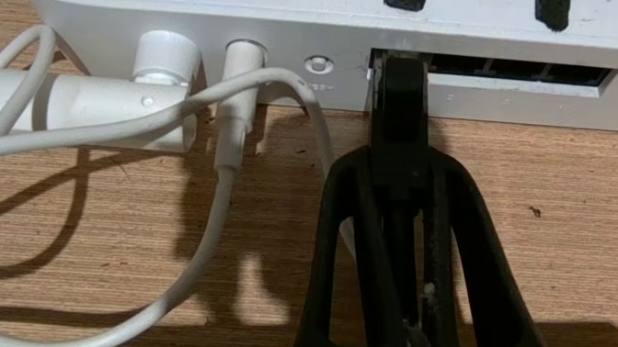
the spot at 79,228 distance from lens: 140 millimetres.
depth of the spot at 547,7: 125 millimetres.
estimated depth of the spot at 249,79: 129 millimetres.
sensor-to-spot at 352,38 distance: 128 millimetres.
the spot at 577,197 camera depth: 147 millimetres.
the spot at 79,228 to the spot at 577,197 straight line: 120 millimetres.
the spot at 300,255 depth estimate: 137 millimetres.
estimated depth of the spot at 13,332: 129 millimetres.
